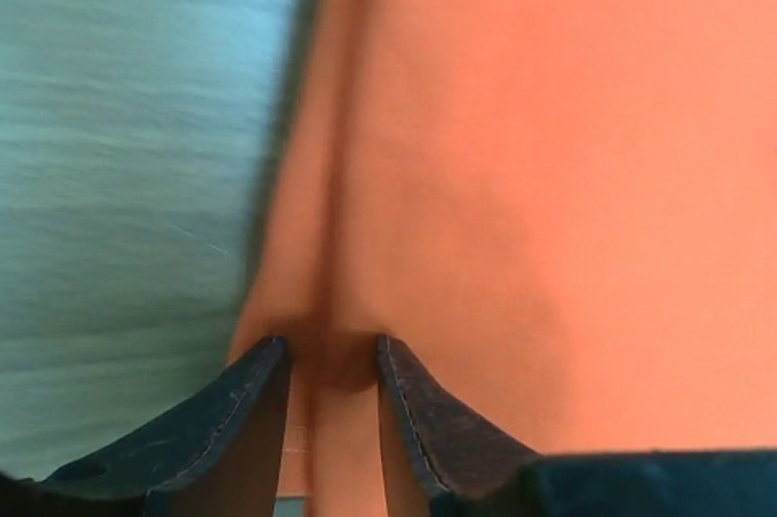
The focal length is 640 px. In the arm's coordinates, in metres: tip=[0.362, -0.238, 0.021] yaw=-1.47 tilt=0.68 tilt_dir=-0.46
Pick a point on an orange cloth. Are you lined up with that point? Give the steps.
Orange cloth: pixel (575, 172)
Spot straight below the gripper: (329, 347)
Error right in the picture ≈ 0.067 m
Error up in the picture ≈ 0.036 m
Picture right, in the arm's axes = (cos(yaw), sin(yaw)) = (cos(-1.47), sin(-1.47)) = (0.101, -0.995)
Picture up, in the arm's axes = (-sin(yaw), cos(yaw)) = (0.995, 0.101)
Move = error right × picture right + error up × picture up = 0.067 × (0.101, -0.995) + 0.036 × (0.995, 0.101) = (0.043, -0.063) m
Target = tip + move = (0.362, -0.238) + (0.043, -0.063) = (0.405, -0.301) m
Length of the move = √(0.043² + (-0.063)²) = 0.076 m
Lined up (within 0.02 m)? 0.076 ≥ 0.02, so no
